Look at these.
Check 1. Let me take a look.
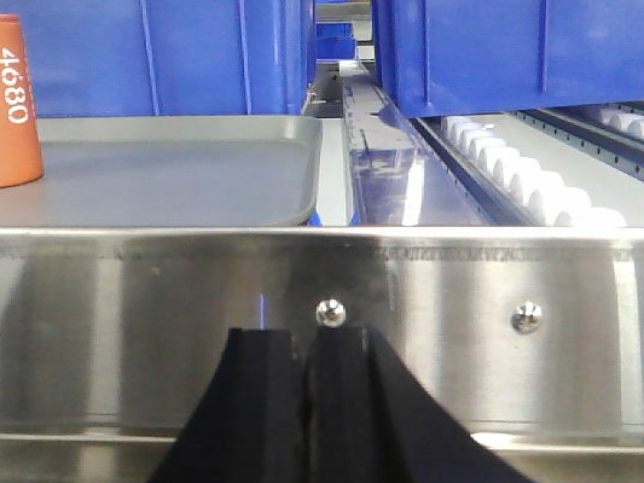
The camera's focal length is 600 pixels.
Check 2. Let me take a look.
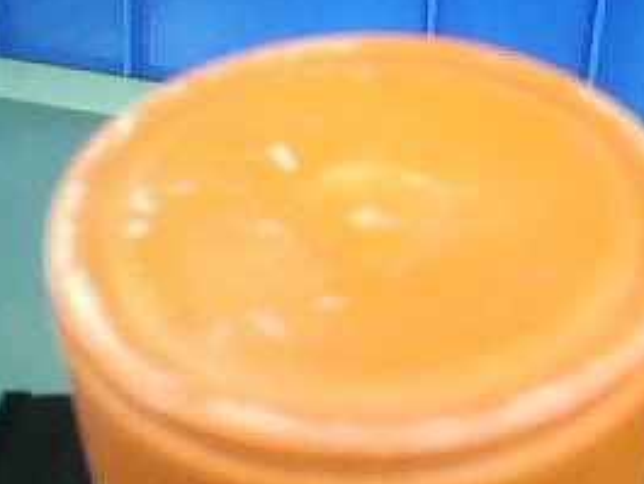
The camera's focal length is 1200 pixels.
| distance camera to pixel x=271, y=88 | 9.6 centimetres |
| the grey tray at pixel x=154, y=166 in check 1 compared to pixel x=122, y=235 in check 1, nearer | Pixel x=122, y=235 in check 1 |
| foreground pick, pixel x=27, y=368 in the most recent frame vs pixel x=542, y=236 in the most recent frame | Pixel x=542, y=236 in the most recent frame |
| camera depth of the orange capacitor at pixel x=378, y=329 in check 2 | 7.7 centimetres |
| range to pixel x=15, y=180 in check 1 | 28.7 centimetres |
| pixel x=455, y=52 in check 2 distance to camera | 9.8 centimetres |
